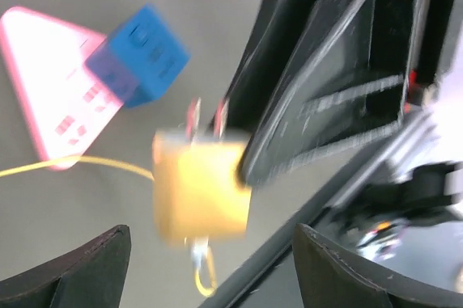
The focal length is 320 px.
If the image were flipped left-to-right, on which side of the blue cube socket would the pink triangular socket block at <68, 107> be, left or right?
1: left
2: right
2
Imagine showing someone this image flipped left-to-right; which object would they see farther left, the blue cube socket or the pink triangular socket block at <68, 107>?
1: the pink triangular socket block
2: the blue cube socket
2
